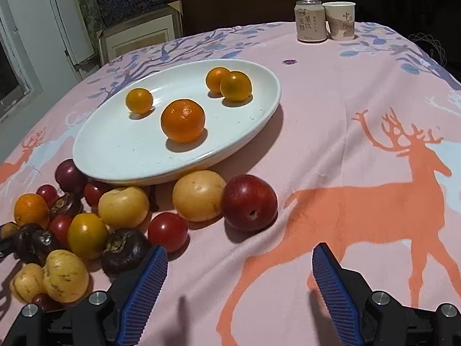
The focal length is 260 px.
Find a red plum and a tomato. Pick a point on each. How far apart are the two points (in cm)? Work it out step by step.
Red plum: pixel (249, 202), depth: about 16.2 cm
Tomato: pixel (168, 231), depth: about 16.5 cm
Offset in the image plane: about 5.8 cm
Depth offset = 16.5 - 16.2 = 0.3 cm
Distance = sqrt(offset in the image plane^2 + depth offset^2) = sqrt(5.8^2 + 0.3^2) = 5.8 cm
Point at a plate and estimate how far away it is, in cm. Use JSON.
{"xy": [115, 156], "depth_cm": 26.7}
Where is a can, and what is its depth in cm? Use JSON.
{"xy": [310, 22], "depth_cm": 43.0}
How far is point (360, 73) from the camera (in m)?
0.322
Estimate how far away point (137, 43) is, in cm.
131.0
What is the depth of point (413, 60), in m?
0.320
